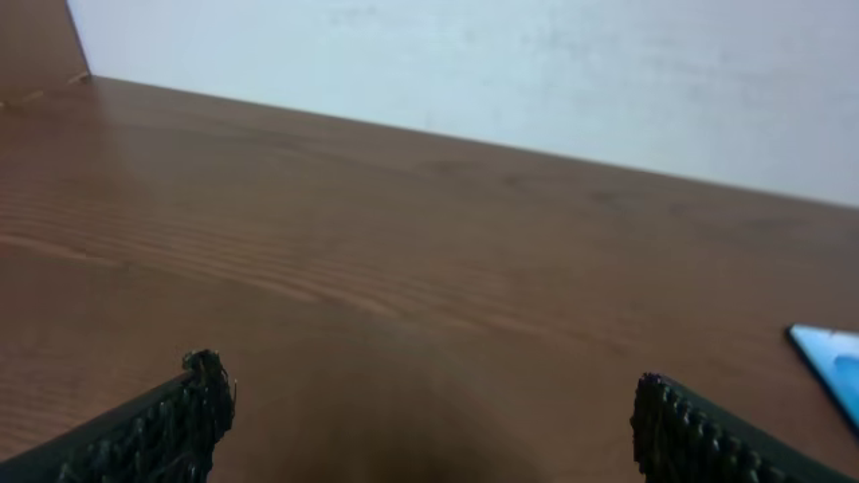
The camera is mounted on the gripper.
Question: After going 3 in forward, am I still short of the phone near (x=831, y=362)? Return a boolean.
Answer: True

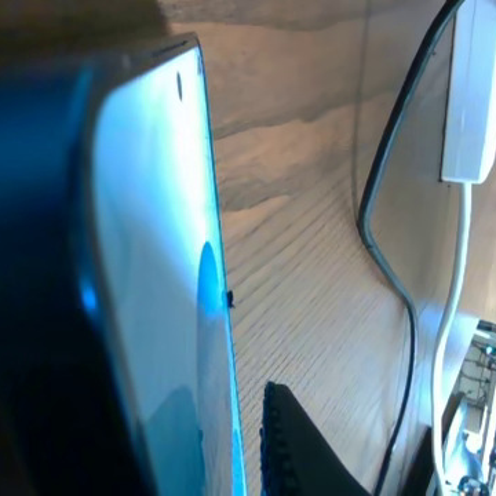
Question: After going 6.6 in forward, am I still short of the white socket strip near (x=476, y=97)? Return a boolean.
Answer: True

